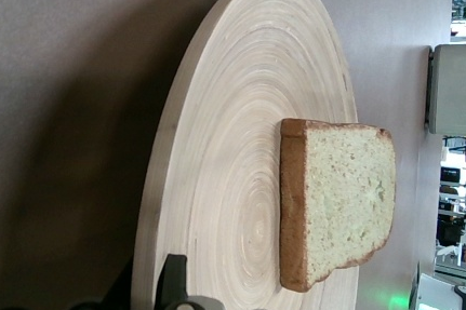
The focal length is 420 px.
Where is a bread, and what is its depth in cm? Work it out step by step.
Location: (336, 165)
Opposite edges: (337, 124), (337, 267)
Size in pixels = 267 − 124 = 143 px
Real size ≈ 10.8 cm
Distance from the camera = focal length × real size / size in pixels = 420 × 10.8 / 143 = 31.7 cm
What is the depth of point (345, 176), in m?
0.314
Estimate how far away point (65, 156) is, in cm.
15.9
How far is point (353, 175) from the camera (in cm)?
32.2
